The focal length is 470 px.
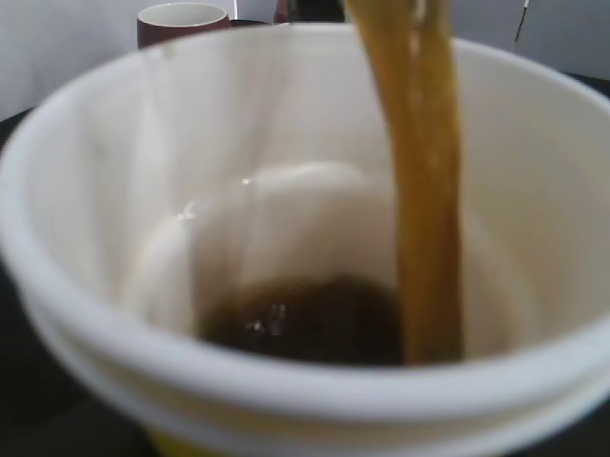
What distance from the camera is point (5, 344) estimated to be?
9.05 inches

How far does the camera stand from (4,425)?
0.648 ft

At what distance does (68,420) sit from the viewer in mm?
201

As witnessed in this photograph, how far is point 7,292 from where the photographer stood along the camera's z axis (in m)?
0.255

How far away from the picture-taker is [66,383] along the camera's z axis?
21.4cm

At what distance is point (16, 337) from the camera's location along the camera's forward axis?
0.764ft
